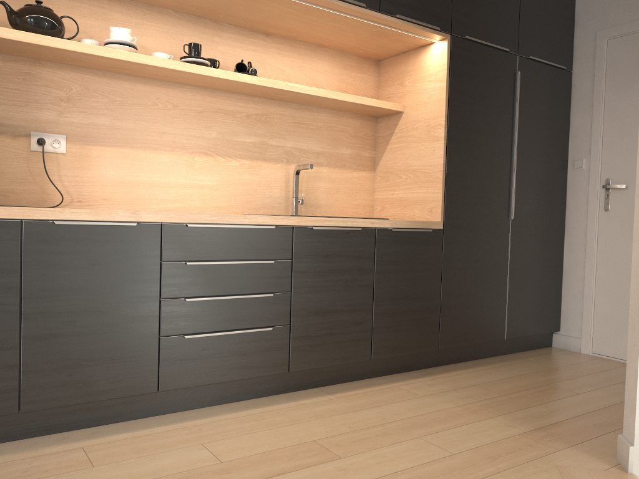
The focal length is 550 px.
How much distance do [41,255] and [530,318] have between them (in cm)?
295

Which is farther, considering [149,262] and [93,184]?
[93,184]

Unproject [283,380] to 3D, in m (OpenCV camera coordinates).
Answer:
(-0.17, 0.67, 2.65)

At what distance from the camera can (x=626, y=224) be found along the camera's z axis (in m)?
3.48

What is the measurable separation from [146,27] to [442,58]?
1.60 meters

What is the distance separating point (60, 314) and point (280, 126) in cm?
165

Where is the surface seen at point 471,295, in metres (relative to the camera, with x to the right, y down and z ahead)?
(0.91, 0.34, 3.30)

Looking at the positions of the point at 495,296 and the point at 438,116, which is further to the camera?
the point at 495,296

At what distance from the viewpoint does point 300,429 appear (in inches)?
86.9

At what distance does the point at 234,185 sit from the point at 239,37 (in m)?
0.81

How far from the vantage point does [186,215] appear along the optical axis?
2285mm

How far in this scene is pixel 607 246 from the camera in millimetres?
3579

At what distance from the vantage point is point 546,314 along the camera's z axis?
12.3 feet

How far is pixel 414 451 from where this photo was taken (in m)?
2.03

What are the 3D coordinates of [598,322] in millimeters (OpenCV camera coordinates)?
(1828, 541, 3623)

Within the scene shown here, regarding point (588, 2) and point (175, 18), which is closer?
point (175, 18)

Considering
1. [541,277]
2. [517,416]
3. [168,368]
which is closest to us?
[168,368]

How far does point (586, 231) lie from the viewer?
3.69 metres

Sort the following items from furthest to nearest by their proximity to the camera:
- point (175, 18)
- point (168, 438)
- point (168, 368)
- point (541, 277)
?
point (541, 277) > point (175, 18) > point (168, 368) > point (168, 438)

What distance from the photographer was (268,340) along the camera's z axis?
2.53 meters

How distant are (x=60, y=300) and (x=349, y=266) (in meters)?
1.34

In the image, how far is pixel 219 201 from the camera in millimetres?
2999

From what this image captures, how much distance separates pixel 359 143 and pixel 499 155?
866 mm
